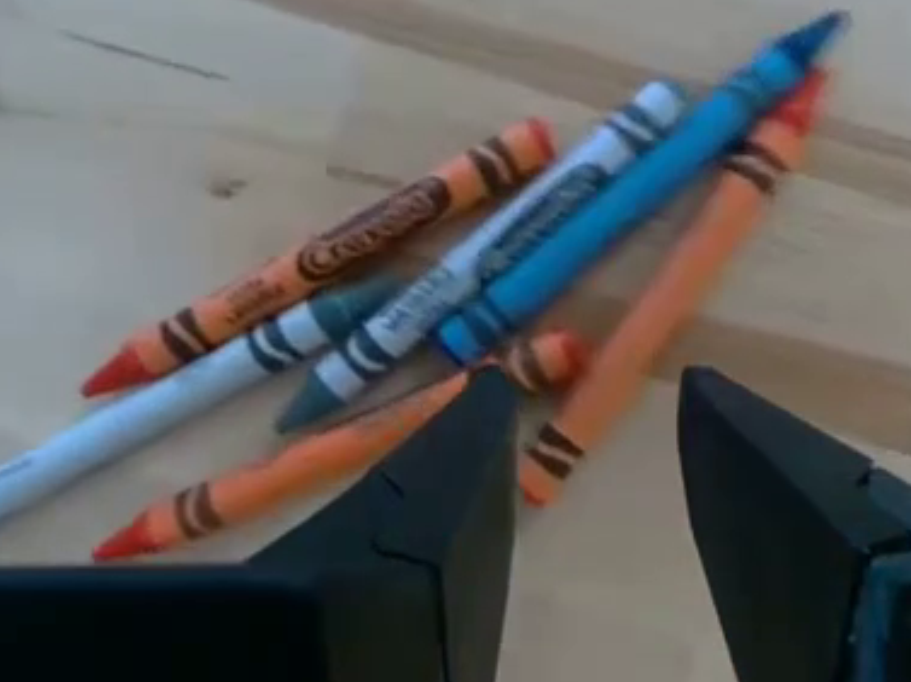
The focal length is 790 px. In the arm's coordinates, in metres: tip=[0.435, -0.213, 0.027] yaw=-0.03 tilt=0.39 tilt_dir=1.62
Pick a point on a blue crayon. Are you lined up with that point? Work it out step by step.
Blue crayon: at (515, 298)
Spot straight below the gripper: (601, 377)
Gap right in the picture: about -0.014 m
Gap up in the picture: about 0.013 m
Picture right, in the arm's axes = (cos(yaw), sin(yaw)) = (cos(-0.03), sin(-0.03)) = (1.000, -0.030)
Picture up, in the arm's axes = (-sin(yaw), cos(yaw)) = (0.030, 1.000)
Move = gap right * picture right + gap up * picture up = -0.014 * (1.000, -0.030) + 0.013 * (0.030, 1.000) = (-0.014, 0.013) m
New position = tip + move = (0.435, -0.213) + (-0.014, 0.013) = (0.421, -0.200) m
Distance to move = sqrt((-0.014)^2 + 0.013^2) = 0.019 m
Lined up (within 0.02 m)? 0.019 < 0.02, so yes
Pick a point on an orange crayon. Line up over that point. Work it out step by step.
Orange crayon: at (489, 170)
Spot straight below the gripper: (601, 377)
Gap right in the picture: about -0.019 m
Gap up in the picture: about 0.035 m
Picture right, in the arm's axes = (cos(yaw), sin(yaw)) = (cos(-0.03), sin(-0.03)) = (1.000, -0.030)
Picture up, in the arm's axes = (-sin(yaw), cos(yaw)) = (0.030, 1.000)
Move = gap right * picture right + gap up * picture up = -0.019 * (1.000, -0.030) + 0.035 * (0.030, 1.000) = (-0.018, 0.036) m
New position = tip + move = (0.435, -0.213) + (-0.018, 0.036) = (0.417, -0.177) m
Distance to move = sqrt((-0.018)^2 + 0.036^2) = 0.040 m
Lined up before the move (within 0.02 m)? 0.040 >= 0.02, so no
